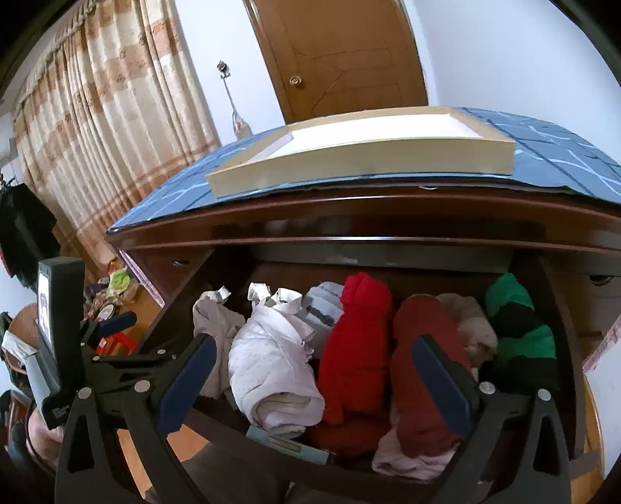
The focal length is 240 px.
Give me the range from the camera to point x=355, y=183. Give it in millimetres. 189
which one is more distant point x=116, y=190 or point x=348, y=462 point x=116, y=190
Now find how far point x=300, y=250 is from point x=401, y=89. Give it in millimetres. 1398
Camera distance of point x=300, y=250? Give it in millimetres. 355
